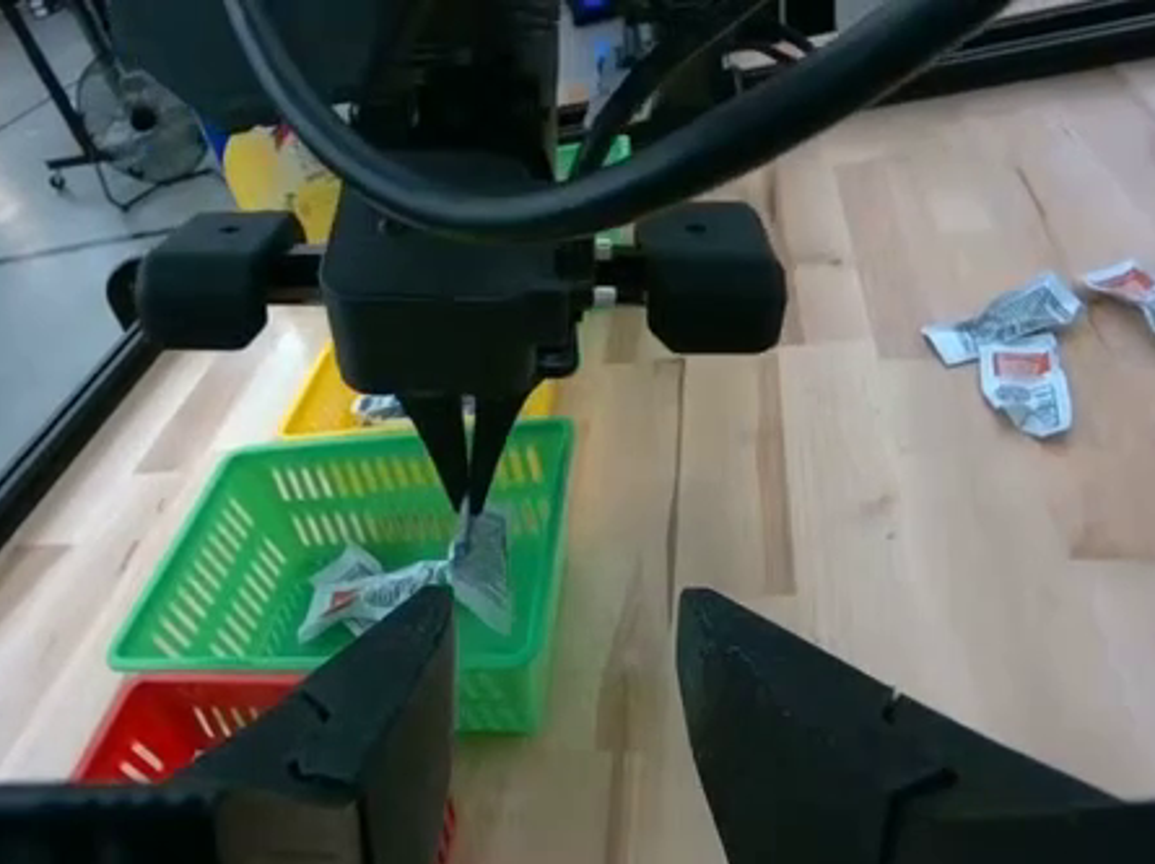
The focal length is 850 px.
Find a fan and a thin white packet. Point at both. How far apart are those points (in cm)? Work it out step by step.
Fan: pixel (141, 125), depth ≈ 357.9 cm
Thin white packet: pixel (1036, 310), depth ≈ 37.4 cm
Difference across the image ≈ 225.8 cm
Depth difference = 357.9 − 37.4 = 320.5 cm
Distance = √(difference across the image² + depth difference²) = √(225.8² + 320.5²) = 392.1 cm
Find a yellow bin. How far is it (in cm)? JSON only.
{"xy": [320, 413], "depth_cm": 39.9}
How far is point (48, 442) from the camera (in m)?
0.50
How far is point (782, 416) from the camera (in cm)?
37.5
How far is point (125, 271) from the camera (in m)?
0.65
